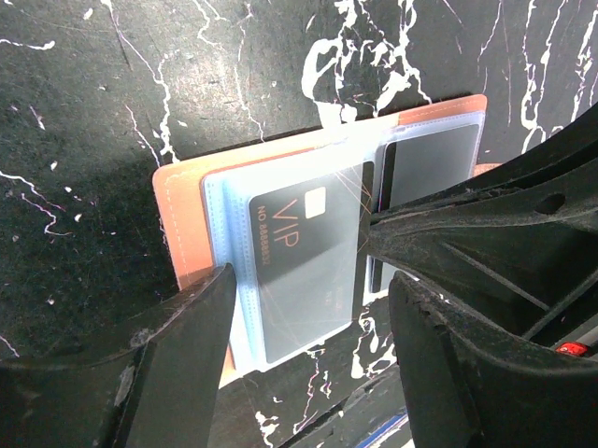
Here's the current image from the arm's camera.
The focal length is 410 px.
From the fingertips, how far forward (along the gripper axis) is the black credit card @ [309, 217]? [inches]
0.8 inches
